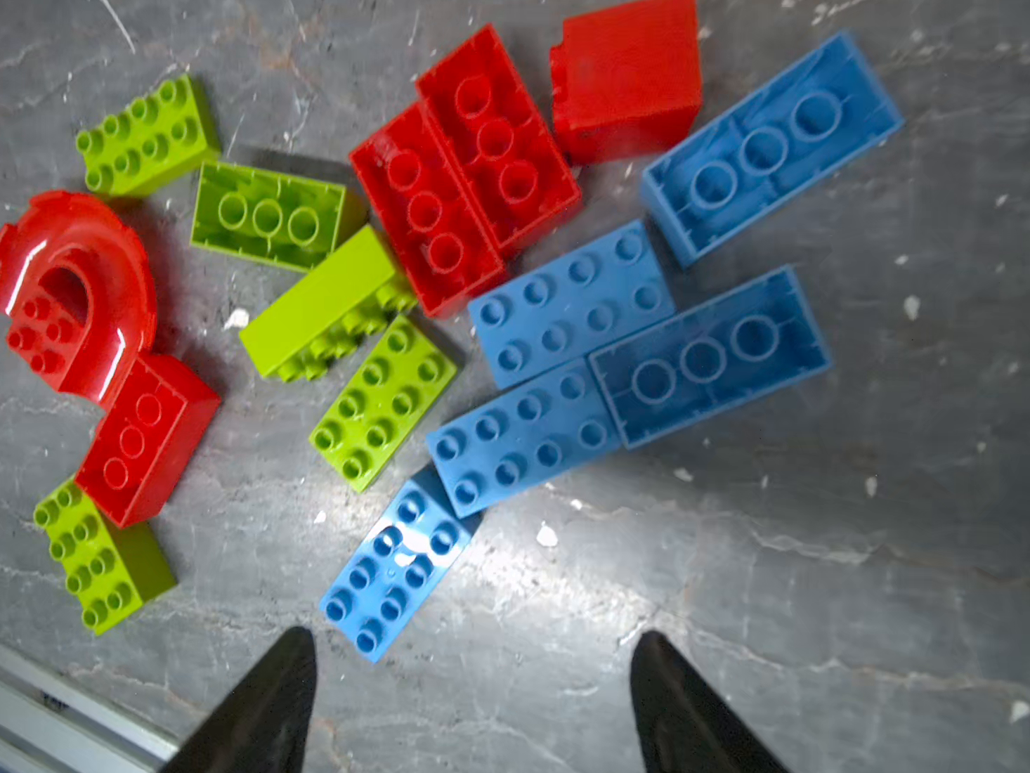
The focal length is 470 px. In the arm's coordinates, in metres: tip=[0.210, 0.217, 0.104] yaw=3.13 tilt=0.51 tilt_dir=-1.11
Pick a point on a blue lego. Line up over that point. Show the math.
Blue lego: at (820, 112)
Where the gripper would land: (529, 513)
Error right in the image ≈ 0.091 m
Error up in the image ≈ 0.125 m
Image right, in the arm's axes = (cos(yaw), sin(yaw)) = (cos(3.13), sin(3.13)) = (-1.000, 0.012)
Image up, in the arm's axes = (-sin(yaw), cos(yaw)) = (-0.012, -1.000)
Move = error right × image right + error up × image up = 0.091 × (-1.000, 0.012) + 0.125 × (-0.012, -1.000) = (-0.092, -0.124) m
Goal = tip + move = (0.210, 0.217) + (-0.092, -0.124) = (0.118, 0.093) m
Length of the move = √((-0.092)² + (-0.124)²) = 0.154 m
Already lined up (within 0.02 m)? 0.154 ≥ 0.02, so no
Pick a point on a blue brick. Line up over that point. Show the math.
Blue brick: at (745, 343)
Where the gripper would land: (529, 513)
Error right in the image ≈ 0.071 m
Error up in the image ≈ 0.061 m
Image right, in the arm's axes = (cos(yaw), sin(yaw)) = (cos(3.13), sin(3.13)) = (-1.000, 0.012)
Image up, in the arm's axes = (-sin(yaw), cos(yaw)) = (-0.012, -1.000)
Move = error right × image right + error up × image up = 0.071 × (-1.000, 0.012) + 0.061 × (-0.012, -1.000) = (-0.072, -0.060) m
Goal = tip + move = (0.210, 0.217) + (-0.072, -0.060) = (0.138, 0.157) m
Length of the move = √((-0.072)² + (-0.060)²) = 0.094 m
Already lined up (within 0.02 m)? 0.094 ≥ 0.02, so no
